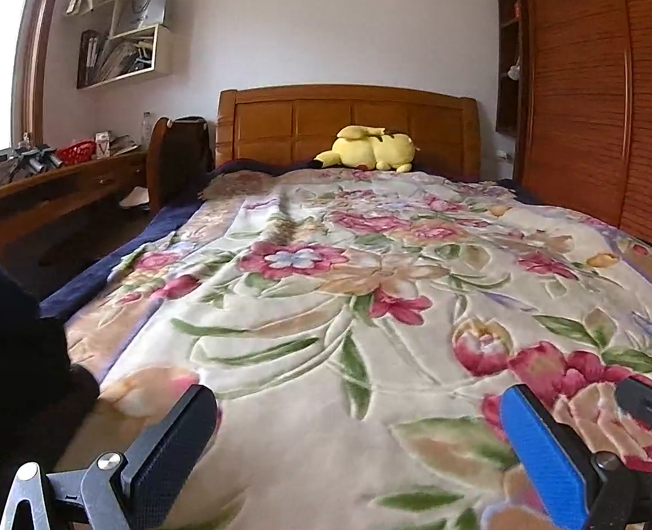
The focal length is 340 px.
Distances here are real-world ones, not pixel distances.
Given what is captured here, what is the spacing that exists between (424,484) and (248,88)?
6.235 ft

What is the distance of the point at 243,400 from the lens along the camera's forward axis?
0.975ft

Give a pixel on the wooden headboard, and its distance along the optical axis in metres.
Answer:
[343,115], 1.689 metres

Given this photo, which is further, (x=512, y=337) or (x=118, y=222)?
(x=118, y=222)

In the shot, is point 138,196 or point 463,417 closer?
point 463,417

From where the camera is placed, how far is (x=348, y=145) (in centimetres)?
153.9

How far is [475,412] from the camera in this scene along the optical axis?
270 mm

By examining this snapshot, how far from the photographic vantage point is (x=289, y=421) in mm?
274

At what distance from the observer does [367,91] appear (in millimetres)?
1670

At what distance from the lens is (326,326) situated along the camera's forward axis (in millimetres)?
426

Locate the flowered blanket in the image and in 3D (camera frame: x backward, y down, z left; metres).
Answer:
(343, 298), at (-0.495, 0.049, -0.026)

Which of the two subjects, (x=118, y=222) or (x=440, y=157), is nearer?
(x=118, y=222)

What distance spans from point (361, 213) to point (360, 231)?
0.18m

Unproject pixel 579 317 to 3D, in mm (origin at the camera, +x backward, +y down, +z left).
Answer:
(-417, 73, -389)

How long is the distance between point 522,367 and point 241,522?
327 mm

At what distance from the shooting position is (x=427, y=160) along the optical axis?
5.792ft

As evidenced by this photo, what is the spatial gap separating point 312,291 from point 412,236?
381 mm

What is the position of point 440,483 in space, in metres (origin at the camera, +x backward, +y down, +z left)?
(-0.205, 0.161, -0.082)

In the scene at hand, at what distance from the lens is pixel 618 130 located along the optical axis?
81.1 centimetres

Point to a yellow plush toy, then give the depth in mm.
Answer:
(369, 148), 1535 mm
